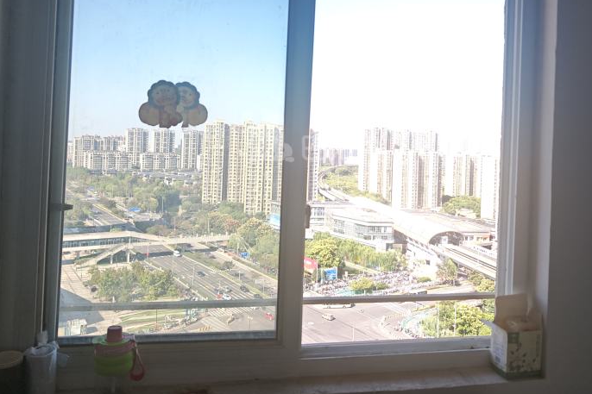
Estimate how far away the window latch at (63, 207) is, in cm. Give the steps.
Edge pixels: (51, 207), (73, 207)
Actual size ≈ 6.0 cm
Size in pixels = 73 - 51 = 22 px
Focal length ≈ 480 px
Depth = focal length × actual size / size in pixels = 480 × 6.0 / 22 = 130.9 cm
